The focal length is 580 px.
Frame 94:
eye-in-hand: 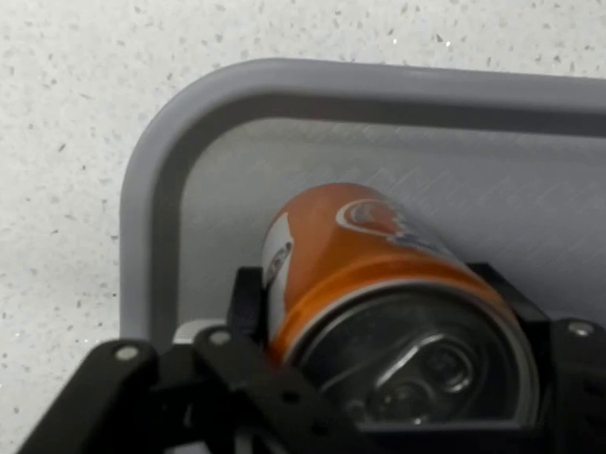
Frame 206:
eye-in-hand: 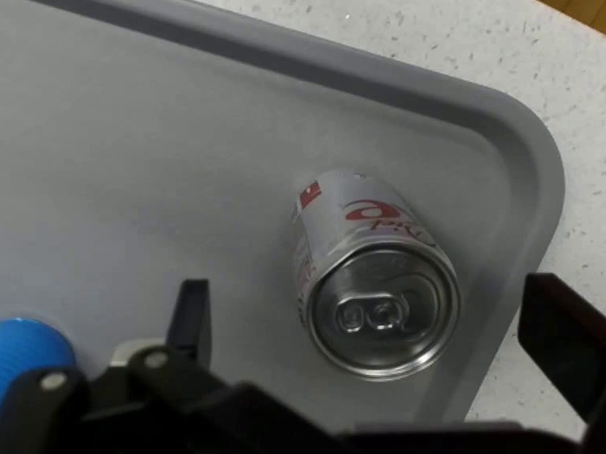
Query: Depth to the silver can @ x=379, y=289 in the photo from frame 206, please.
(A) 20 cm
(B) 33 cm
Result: A
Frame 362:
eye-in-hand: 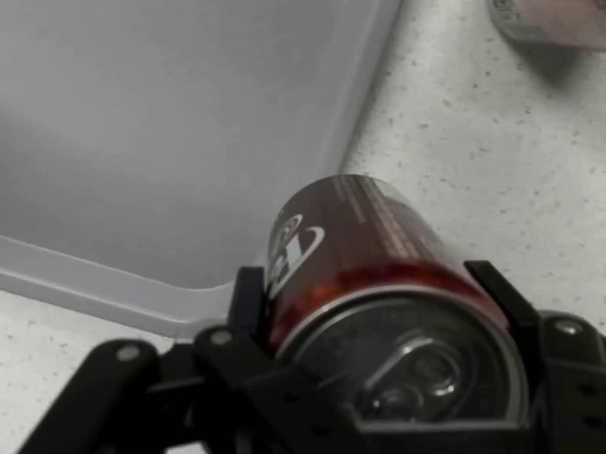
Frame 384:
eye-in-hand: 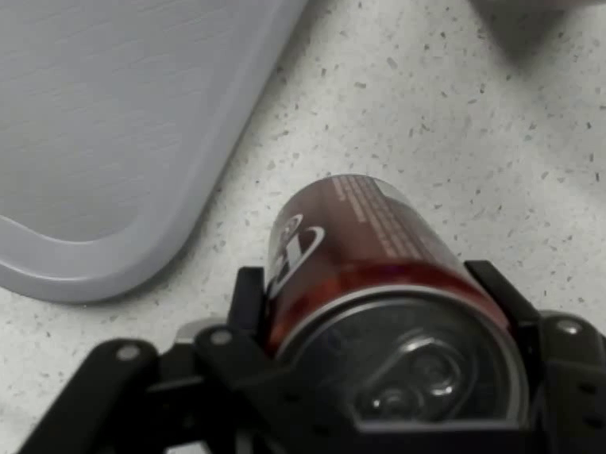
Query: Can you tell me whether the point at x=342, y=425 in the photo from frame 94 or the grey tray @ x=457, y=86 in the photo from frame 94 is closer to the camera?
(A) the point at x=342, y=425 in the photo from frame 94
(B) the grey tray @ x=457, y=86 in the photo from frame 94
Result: A
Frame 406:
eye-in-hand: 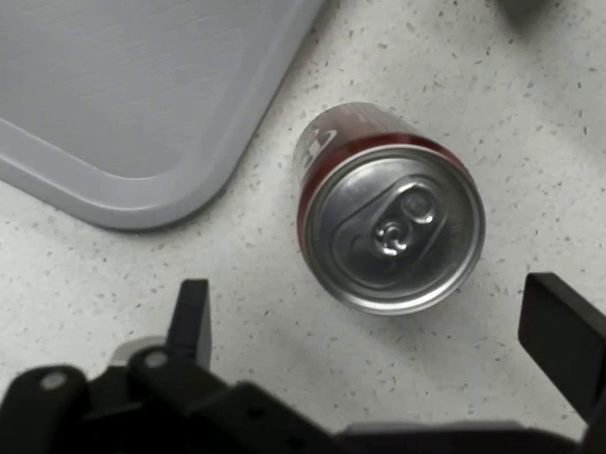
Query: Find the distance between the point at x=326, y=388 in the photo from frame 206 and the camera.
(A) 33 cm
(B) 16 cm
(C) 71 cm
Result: A
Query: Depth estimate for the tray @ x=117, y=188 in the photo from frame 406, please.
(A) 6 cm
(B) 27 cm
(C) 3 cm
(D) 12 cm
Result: B
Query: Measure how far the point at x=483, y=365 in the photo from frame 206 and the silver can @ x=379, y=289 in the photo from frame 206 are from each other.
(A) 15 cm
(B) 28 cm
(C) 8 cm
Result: A
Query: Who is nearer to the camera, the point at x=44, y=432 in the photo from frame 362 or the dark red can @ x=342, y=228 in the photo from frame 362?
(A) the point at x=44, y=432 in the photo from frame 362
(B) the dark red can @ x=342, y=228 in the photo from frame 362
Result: A
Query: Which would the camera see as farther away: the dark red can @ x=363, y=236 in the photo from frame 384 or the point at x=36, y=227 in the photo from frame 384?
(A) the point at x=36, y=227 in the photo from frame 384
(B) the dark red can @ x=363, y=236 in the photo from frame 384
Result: A
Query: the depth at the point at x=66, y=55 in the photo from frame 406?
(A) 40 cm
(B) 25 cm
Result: B
